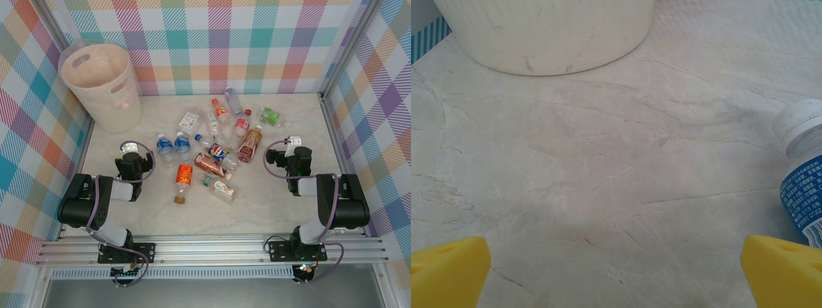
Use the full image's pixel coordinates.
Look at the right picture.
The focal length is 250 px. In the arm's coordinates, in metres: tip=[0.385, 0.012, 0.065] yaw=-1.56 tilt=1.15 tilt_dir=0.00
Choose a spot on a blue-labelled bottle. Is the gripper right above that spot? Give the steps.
Blue-labelled bottle: pixel (804, 174)
Where the gripper would land: (613, 281)
Offset right in the picture ≈ 0.091 m
Offset up in the picture ≈ 0.036 m
Picture right, in the arm's axes = (cos(yaw), sin(yaw)) = (cos(-1.56), sin(-1.56)) = (0.011, -1.000)
Picture up, in the arm's axes = (-sin(yaw), cos(yaw)) = (1.000, 0.011)
Move = offset right × picture right + offset up × picture up = 0.091 × (0.011, -1.000) + 0.036 × (1.000, 0.011) = (0.037, -0.091) m
New position = tip + move = (0.385, 0.012) + (0.037, -0.091) = (0.422, -0.079) m
Length of the move = √(0.037² + (-0.091)²) = 0.098 m
Lined up (within 0.02 m)? 0.098 ≥ 0.02, so no
